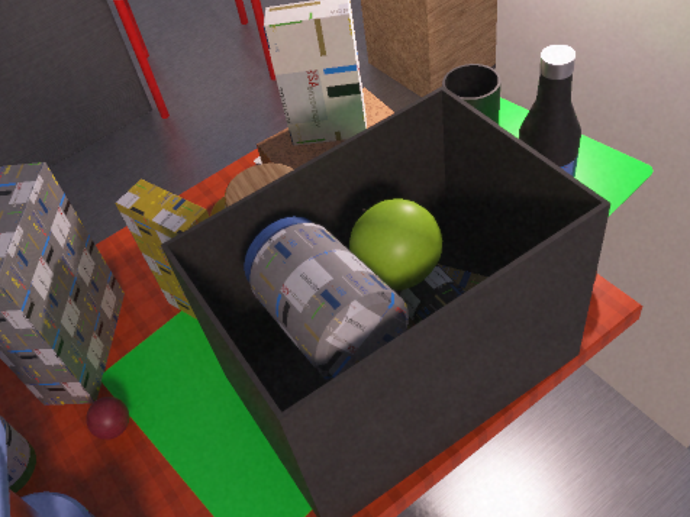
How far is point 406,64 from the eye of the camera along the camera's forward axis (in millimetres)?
2152

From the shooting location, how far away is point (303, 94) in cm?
83.8

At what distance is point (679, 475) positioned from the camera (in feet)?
4.602

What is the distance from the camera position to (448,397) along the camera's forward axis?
0.616 meters

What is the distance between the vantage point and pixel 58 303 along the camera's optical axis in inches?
27.56

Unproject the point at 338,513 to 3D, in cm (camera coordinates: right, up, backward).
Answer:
(-0.6, -22.2, -63.6)

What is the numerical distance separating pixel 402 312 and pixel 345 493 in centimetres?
17.5

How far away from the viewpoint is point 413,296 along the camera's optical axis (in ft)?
2.139

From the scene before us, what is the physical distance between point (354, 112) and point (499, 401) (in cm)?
37.7

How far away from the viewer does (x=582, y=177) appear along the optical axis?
2.888 feet

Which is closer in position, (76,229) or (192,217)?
(192,217)

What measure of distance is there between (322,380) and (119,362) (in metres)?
0.233

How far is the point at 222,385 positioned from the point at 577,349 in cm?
36.1

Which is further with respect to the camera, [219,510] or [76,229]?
[76,229]

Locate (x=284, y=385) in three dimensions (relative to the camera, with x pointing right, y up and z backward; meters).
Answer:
(-0.062, -0.132, -0.747)

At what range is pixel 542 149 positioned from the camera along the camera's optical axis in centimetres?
72.2

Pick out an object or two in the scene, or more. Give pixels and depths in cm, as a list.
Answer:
- ball (107, 417): 70.8 cm
- jar (322, 294): 54.0 cm
- box (34, 284): 65.7 cm
